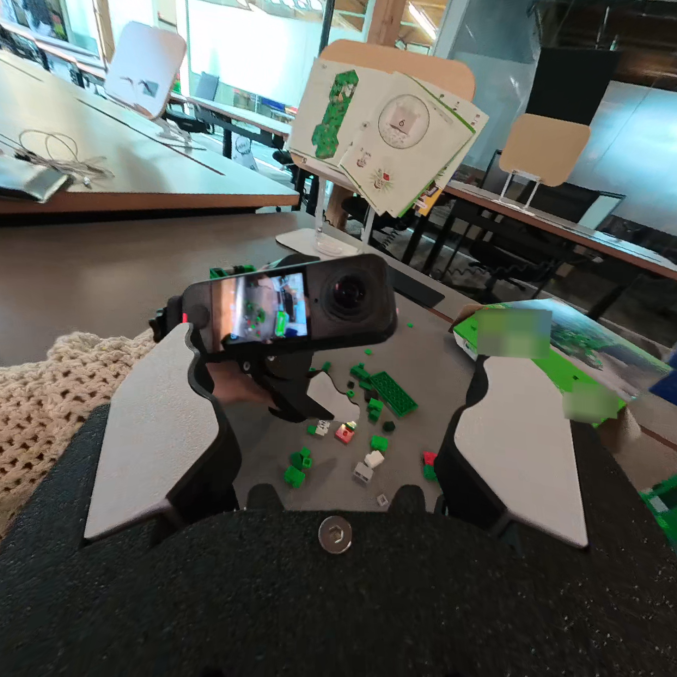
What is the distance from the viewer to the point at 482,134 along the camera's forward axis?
10.531ft

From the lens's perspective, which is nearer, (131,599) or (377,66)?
(131,599)

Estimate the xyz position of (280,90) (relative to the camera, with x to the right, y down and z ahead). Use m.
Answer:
(-0.873, -3.734, 4.276)

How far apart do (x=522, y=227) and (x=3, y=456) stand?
1.957 metres

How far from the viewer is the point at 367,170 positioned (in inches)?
19.65

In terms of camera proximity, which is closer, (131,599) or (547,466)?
(131,599)

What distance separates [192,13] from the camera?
4549mm

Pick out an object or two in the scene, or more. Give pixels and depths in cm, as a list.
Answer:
- green lego box [571, 351]: 42.8 cm
- instruction booklet [384, 128]: 48.9 cm

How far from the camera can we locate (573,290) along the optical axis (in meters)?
3.415

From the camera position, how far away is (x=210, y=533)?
4.9 cm

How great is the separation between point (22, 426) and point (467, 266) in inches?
125.28

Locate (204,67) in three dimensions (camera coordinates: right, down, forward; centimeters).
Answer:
(-224.8, -455.9, 477.2)

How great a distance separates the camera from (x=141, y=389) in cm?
8.3

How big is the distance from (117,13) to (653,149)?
7329 mm

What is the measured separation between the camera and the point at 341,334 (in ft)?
0.438

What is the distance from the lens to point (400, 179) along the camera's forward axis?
0.495m

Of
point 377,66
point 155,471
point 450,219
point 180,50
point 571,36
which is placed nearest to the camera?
point 155,471

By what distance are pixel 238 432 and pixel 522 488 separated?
0.849 ft
